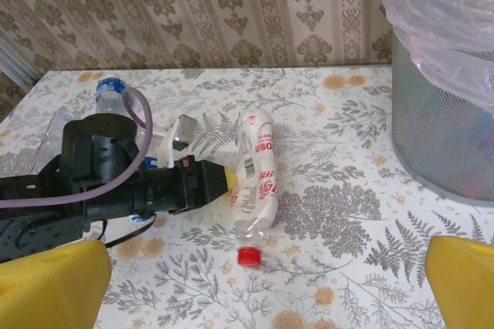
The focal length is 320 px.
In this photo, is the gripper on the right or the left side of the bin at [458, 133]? left
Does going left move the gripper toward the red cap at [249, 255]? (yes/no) yes
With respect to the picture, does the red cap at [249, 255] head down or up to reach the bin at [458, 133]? up
